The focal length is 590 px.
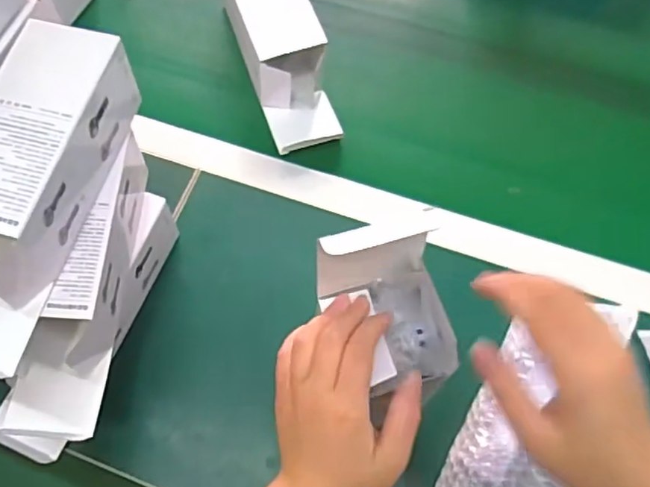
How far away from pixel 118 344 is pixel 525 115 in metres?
0.463

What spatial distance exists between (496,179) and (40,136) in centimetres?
44.7

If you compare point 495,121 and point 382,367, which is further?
point 495,121

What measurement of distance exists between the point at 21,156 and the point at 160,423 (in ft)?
0.885

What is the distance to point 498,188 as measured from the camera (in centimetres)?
63.3

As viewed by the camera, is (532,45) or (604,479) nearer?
(604,479)

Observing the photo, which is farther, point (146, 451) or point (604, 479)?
point (146, 451)

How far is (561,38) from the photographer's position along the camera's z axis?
26.75 inches

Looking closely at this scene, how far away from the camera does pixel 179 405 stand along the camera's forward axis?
1.706 feet

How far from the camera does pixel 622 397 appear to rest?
0.985ft

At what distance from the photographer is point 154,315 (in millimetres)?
542

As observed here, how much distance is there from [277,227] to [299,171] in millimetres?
69

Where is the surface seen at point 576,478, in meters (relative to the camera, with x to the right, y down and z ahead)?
(0.120, 0.113, 0.294)

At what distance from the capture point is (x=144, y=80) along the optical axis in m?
0.660

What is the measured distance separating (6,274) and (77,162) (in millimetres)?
87

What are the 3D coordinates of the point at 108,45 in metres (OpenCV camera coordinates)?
(-0.151, -0.138, 0.402)

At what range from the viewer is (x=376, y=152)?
63.4cm

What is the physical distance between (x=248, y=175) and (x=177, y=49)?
0.213m

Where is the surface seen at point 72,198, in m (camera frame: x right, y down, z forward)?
(-0.173, -0.031, 0.391)

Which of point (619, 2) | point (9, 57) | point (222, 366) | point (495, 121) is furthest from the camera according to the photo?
point (619, 2)

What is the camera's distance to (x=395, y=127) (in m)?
0.634

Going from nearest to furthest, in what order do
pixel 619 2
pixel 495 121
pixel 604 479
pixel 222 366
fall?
pixel 604 479 < pixel 222 366 < pixel 495 121 < pixel 619 2

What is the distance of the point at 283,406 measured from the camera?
361 mm
